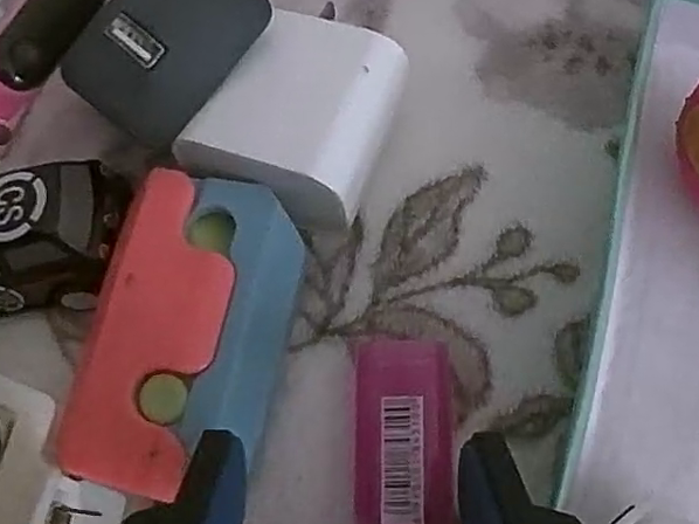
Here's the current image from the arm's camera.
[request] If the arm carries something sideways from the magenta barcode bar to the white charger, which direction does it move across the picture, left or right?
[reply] left
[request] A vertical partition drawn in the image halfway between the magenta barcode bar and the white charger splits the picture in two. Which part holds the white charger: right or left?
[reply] left
